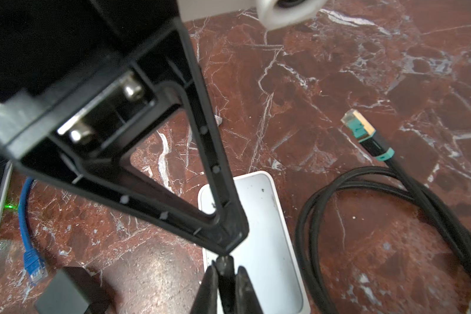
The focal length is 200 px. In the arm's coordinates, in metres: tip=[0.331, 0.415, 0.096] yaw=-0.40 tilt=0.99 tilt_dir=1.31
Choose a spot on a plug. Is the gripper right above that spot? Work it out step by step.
Plug: pixel (225, 276)
Spot straight below the gripper: (243, 277)
Gap right in the image ~ 0.004 m
Gap up in the image ~ -0.002 m
Image right, in the arm's axes = (cos(yaw), sin(yaw)) = (cos(-0.40), sin(-0.40)) = (0.921, -0.389)
Image up, in the arm's axes = (-sin(yaw), cos(yaw)) = (0.389, 0.921)
Move = gap right * image right + gap up * image up = 0.004 * (0.921, -0.389) + (-0.002) * (0.389, 0.921) = (0.003, -0.003) m
Target = tip + move = (0.331, 0.415) + (0.003, -0.003) = (0.334, 0.412) m
Distance to move = sqrt(0.003**2 + (-0.003)**2) = 0.004 m
Lined up (within 0.02 m)? 0.004 < 0.02, so yes
